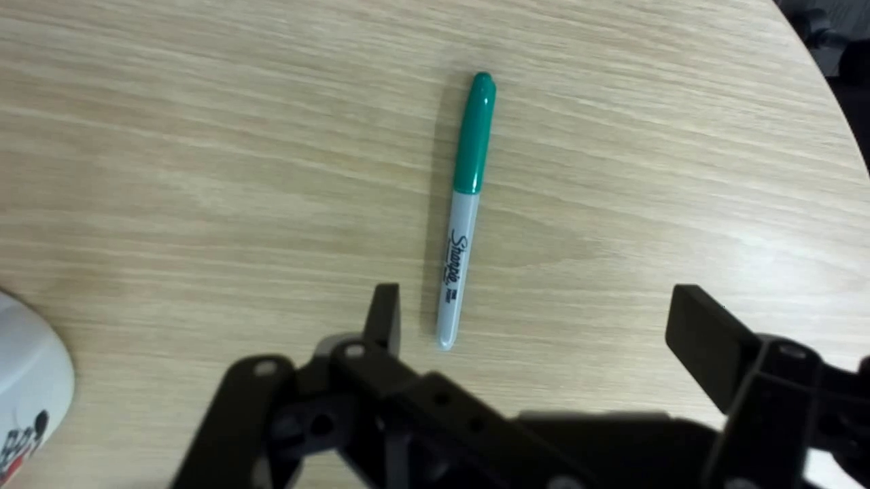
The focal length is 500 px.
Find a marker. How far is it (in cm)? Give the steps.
Position in the image: (464, 210)
Edge pixels: (442, 348), (484, 72)
Size in the image = √((484 − 442)² + (348 − 72)²) = 279 px
Actual size ≈ 13.1 cm
Depth = focal length × actual size / size in the image = 500 × 13.1 / 279 = 23.5 cm
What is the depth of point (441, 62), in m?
0.20
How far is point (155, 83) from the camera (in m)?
0.19
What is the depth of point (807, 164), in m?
0.25
